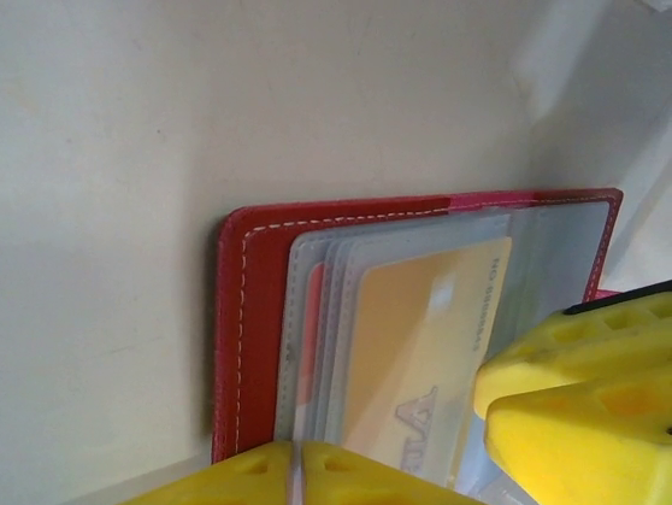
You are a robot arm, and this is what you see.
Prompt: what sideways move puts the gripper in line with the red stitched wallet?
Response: 0.6 centimeters left.

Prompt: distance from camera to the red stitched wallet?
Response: 7.4 centimeters.

